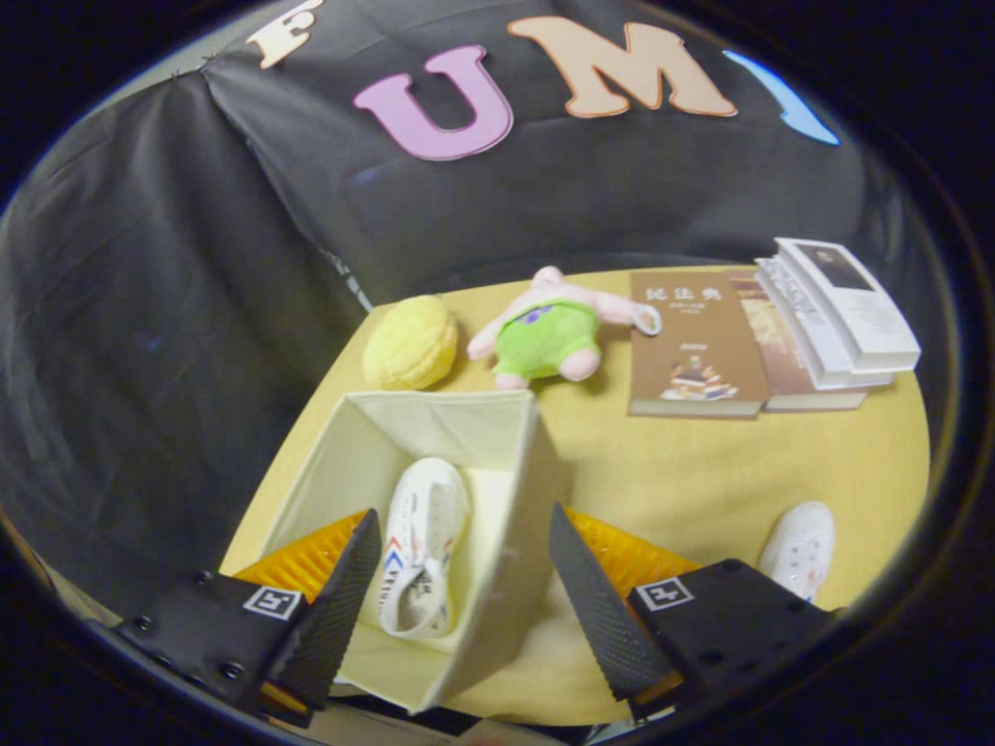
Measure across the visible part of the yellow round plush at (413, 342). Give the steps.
True span ~ 14.2 cm
Edge pixels: (367, 342), (456, 342)
Span in pixels = 456 - 367 = 89 px
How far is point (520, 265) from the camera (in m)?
0.739
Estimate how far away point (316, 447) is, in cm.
28.4
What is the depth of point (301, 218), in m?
0.747
